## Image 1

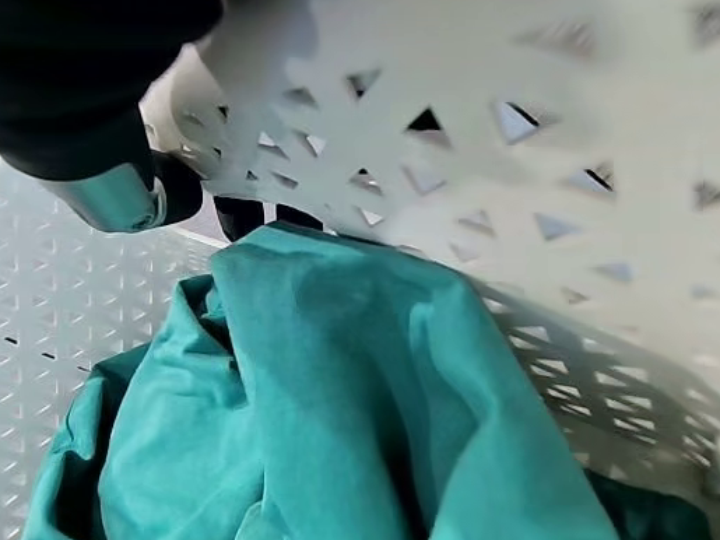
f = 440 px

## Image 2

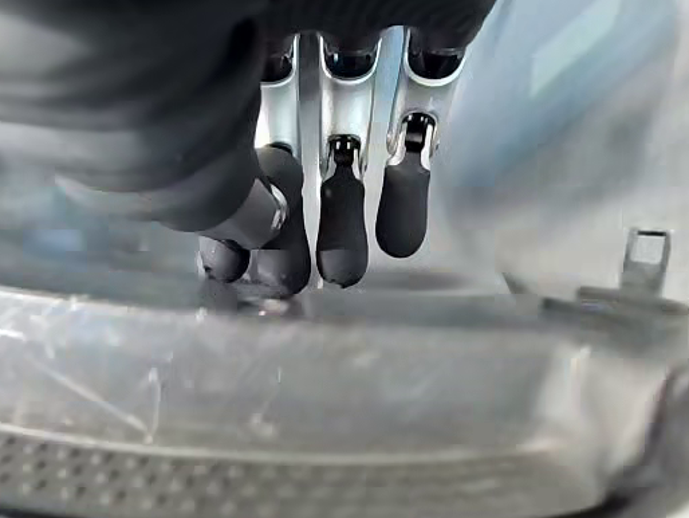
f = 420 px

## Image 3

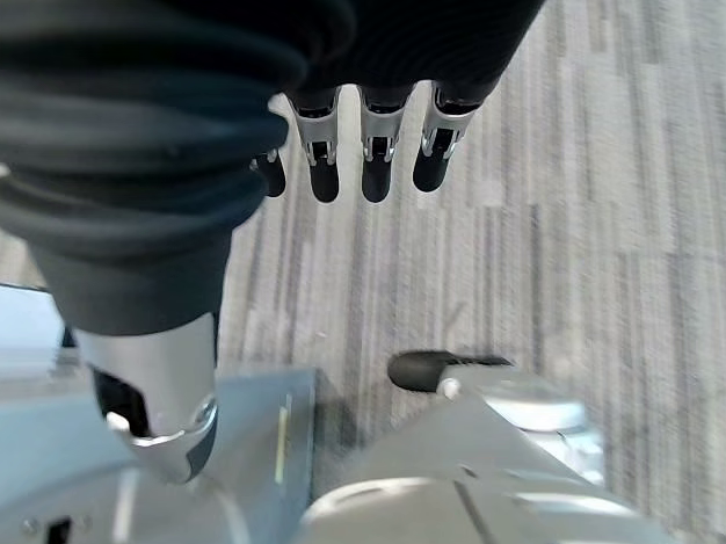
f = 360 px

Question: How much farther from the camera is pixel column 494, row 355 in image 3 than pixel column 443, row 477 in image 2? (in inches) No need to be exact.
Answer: 20 in

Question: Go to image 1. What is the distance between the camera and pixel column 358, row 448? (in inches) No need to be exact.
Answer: approximately 4 in

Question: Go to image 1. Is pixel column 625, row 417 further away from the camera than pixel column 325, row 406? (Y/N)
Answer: Y

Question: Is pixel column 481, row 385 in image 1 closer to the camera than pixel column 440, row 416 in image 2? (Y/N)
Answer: Y

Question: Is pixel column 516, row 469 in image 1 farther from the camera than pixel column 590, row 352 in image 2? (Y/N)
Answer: N

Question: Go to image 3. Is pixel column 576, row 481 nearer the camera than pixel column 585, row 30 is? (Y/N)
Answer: Y

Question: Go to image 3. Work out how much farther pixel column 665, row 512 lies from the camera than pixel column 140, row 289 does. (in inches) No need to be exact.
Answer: approximately 18 in

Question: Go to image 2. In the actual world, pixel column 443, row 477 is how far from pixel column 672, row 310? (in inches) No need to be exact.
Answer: approximately 8 in

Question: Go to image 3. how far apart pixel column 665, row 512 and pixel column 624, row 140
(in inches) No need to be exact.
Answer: approximately 23 in

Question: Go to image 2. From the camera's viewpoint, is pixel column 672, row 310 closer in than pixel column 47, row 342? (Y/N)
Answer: N

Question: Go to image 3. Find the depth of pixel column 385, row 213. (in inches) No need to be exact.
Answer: approximately 27 in

